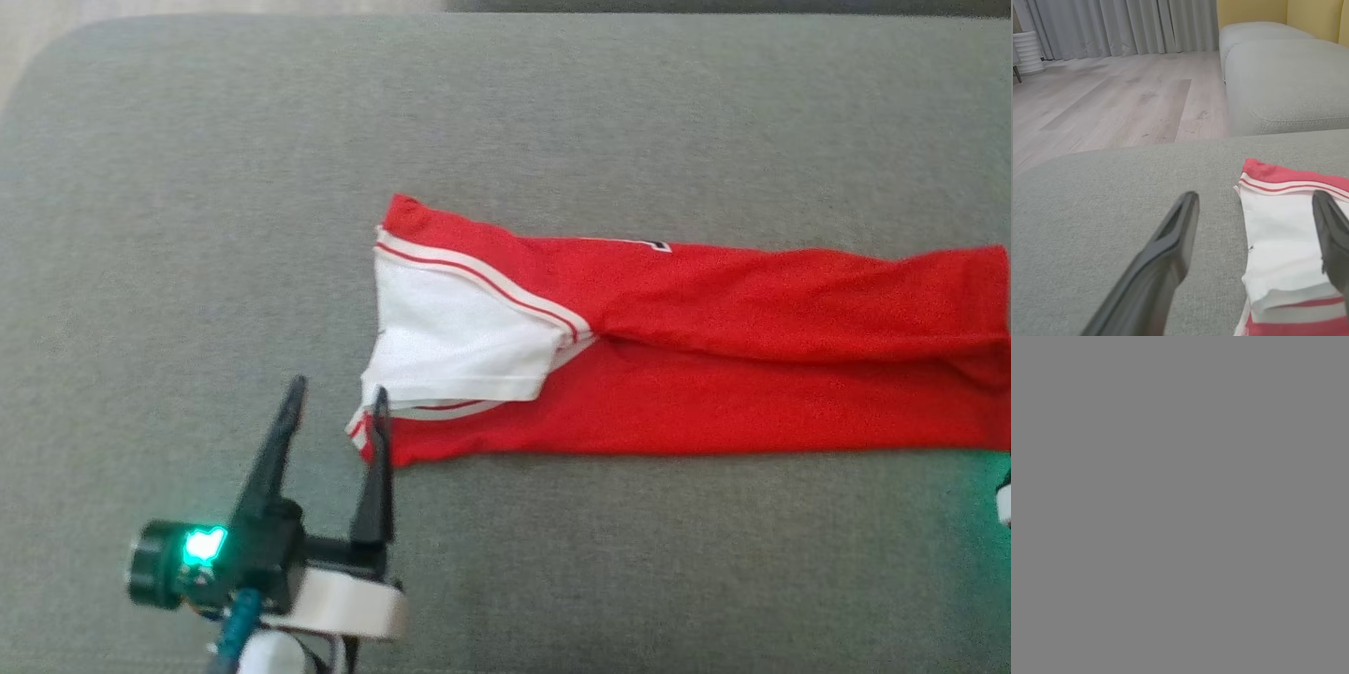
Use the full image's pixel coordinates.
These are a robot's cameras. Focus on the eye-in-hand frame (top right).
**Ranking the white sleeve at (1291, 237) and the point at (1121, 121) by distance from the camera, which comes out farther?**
The point at (1121, 121).

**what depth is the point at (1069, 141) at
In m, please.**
1.50 m.

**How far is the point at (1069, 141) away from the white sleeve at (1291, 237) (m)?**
1.44 m.

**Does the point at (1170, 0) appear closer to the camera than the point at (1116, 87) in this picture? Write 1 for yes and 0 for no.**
0

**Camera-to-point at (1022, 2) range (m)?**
3.49 m.

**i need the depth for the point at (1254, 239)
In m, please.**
0.21 m.

